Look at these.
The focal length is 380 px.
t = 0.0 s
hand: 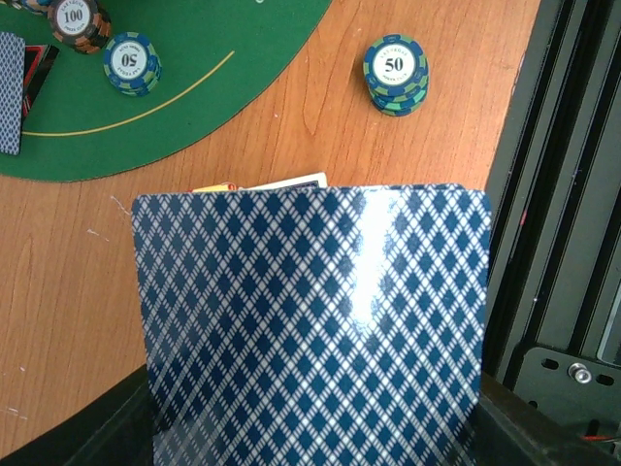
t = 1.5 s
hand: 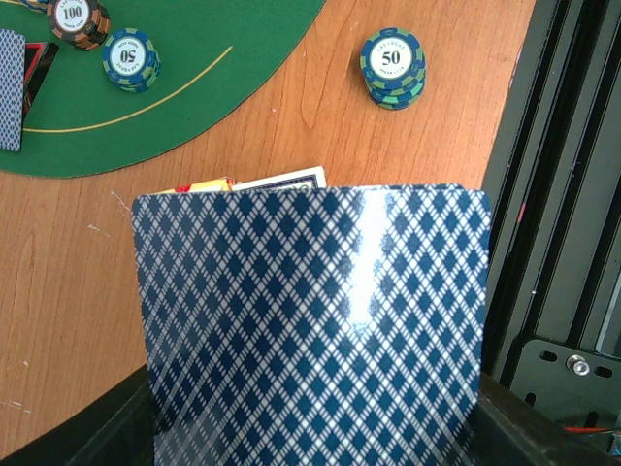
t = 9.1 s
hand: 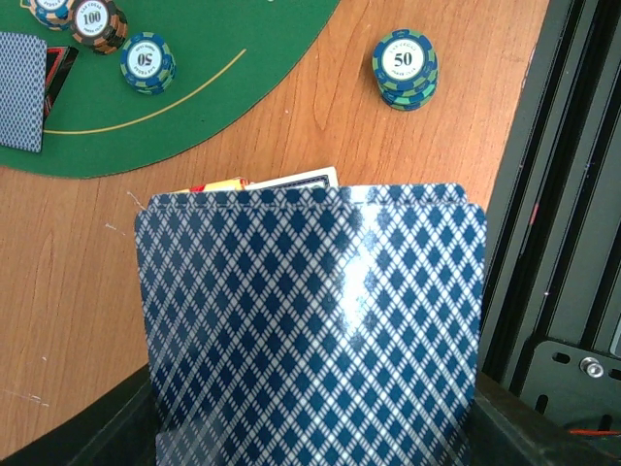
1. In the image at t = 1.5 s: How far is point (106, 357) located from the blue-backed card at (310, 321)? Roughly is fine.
roughly 30 cm
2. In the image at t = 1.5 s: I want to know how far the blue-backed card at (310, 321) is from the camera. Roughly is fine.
roughly 6 cm
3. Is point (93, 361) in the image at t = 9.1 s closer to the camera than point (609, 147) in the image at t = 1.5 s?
no
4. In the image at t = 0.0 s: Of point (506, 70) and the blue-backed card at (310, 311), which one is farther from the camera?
point (506, 70)
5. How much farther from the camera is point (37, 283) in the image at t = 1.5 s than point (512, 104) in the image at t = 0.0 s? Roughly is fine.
4 cm
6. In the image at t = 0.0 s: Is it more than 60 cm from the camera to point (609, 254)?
no
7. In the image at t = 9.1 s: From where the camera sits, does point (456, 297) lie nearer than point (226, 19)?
yes
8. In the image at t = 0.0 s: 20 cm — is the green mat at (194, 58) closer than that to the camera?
no
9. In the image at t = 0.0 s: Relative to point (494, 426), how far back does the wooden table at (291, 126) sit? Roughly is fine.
roughly 21 cm
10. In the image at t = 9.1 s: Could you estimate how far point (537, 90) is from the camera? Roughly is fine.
roughly 27 cm
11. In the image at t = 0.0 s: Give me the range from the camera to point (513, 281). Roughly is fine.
roughly 27 cm
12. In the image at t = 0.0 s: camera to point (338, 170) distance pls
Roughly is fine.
roughly 27 cm
